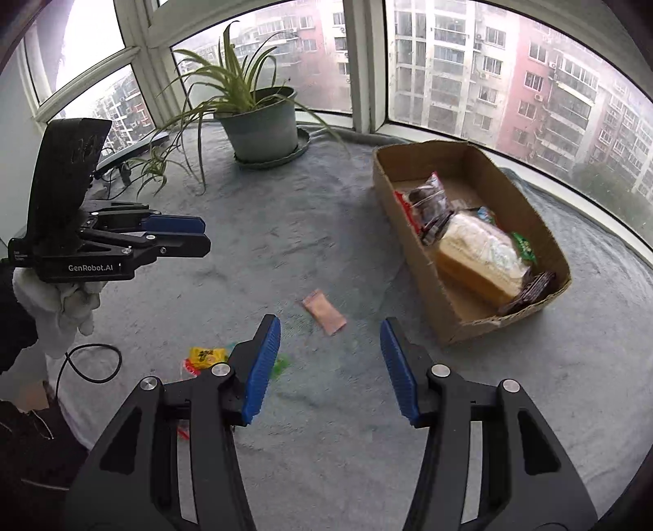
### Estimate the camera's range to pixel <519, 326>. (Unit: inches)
8.2

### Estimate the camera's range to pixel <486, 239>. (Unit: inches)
9.0

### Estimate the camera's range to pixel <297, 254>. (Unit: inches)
11.7

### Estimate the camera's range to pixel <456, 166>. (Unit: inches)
13.4

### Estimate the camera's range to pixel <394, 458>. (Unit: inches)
6.2

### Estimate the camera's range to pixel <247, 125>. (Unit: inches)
13.5

